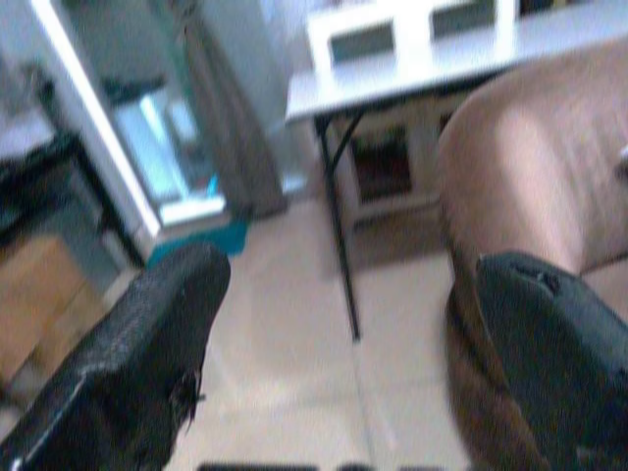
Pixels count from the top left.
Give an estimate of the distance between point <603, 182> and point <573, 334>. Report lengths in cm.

About 79.5 cm.

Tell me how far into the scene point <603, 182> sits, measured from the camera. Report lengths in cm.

Somewhere near 70.3 cm.

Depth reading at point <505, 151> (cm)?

It's 61.7 cm away.

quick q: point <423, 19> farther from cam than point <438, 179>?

yes

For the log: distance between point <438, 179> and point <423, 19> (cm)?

It comes to 100.8 cm.

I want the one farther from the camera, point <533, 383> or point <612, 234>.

Point <612, 234> is more distant.

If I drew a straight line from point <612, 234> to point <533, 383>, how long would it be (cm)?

Approximately 81.7 cm.

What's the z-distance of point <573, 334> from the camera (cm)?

I'd say 6.5 cm.

